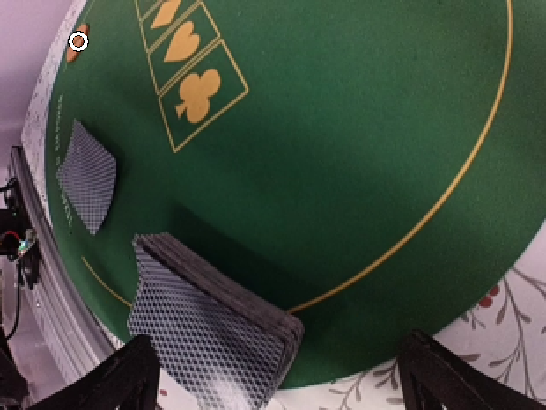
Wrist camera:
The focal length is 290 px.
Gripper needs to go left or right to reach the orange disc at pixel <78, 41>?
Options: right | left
left
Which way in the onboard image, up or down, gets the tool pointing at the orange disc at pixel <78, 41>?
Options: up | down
up
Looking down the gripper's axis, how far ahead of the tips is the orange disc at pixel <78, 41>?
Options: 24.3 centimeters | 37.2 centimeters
24.3 centimeters
